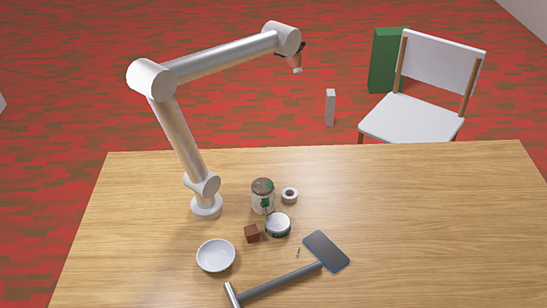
Prompt: Estimate the distance that separates the block seen at column 251, row 233 and the can seen at column 277, row 225. In centimetres, please. Round it. Spell it out.
Response: Nine centimetres

Prompt: Estimate the distance that separates the phone seen at column 326, row 251 and the jar seen at column 263, row 195. In centimetres, please. Round it. Spell it out.
Response: Twenty-six centimetres

Prompt: Estimate the distance that separates pixel column 170, row 168 and pixel column 197, row 63. In centimetres, please. Round it. Spell it out.
Response: Sixty-five centimetres

Prompt: Estimate the distance that separates pixel column 45, row 238 and pixel column 83, row 200. In centimetres, please. Round it. Spell it out.
Response: Thirty centimetres

Prompt: Estimate the distance that separates pixel column 250, row 44 and pixel column 208, row 208. In centimetres, please. Round it. Spell it out.
Response: Fifty-seven centimetres

Prompt: Would you say the jar seen at column 263, row 195 is behind pixel column 83, row 200, depth-wise, from the camera's view? (yes/no)
Response: No

Prompt: how far away is the block seen at column 251, row 233 from the camera in this shot
In centimetres, please. Round it. Spell it out.
Response: One hundred thirty-eight centimetres

Prompt: If I'm looking through this camera, how far away is the phone seen at column 326, row 251 in centimetres? Round it. Spell it out.
Response: One hundred thirty-six centimetres

